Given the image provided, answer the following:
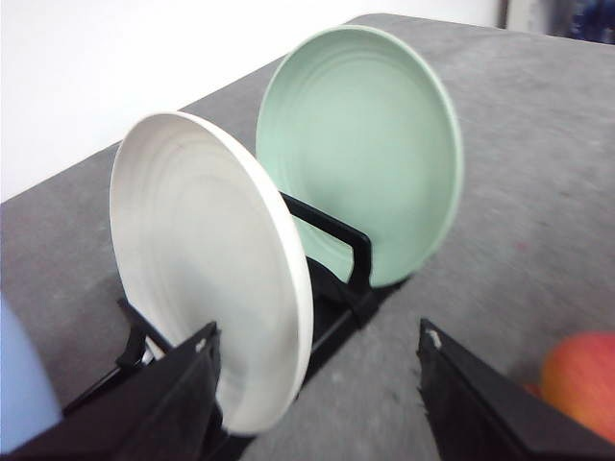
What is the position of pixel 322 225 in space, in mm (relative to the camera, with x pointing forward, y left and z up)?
(350, -2, 4)

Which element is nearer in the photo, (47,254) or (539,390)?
(539,390)

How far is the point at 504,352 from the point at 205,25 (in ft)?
2.042

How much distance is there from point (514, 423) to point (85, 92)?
2.166ft

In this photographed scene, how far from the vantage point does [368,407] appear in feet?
1.008

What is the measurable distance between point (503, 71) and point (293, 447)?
0.608 m

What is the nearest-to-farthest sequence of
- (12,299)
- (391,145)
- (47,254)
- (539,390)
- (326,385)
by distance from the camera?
(539,390) < (326,385) < (391,145) < (12,299) < (47,254)

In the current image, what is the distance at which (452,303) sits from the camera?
0.366 m

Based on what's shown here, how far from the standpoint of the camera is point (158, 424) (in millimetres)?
83

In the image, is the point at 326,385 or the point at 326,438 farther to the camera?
the point at 326,385

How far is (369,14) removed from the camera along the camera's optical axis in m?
0.917

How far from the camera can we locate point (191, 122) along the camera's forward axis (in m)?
0.239

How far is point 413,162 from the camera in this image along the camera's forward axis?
13.14 inches

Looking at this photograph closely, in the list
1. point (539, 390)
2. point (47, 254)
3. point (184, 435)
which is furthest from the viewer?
point (47, 254)

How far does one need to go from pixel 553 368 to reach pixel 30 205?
0.597 metres

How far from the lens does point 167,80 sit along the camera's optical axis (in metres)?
0.668

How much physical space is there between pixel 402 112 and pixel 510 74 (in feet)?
1.363

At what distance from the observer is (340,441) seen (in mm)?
292

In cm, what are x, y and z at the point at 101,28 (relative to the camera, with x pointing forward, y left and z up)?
(57.5, 28.7, 26.4)

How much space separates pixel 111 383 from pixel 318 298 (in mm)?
169

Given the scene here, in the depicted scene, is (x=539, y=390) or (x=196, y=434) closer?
(x=196, y=434)

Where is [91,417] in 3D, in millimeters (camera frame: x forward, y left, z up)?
(78, 40, -33)

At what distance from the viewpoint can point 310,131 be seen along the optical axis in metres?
0.391
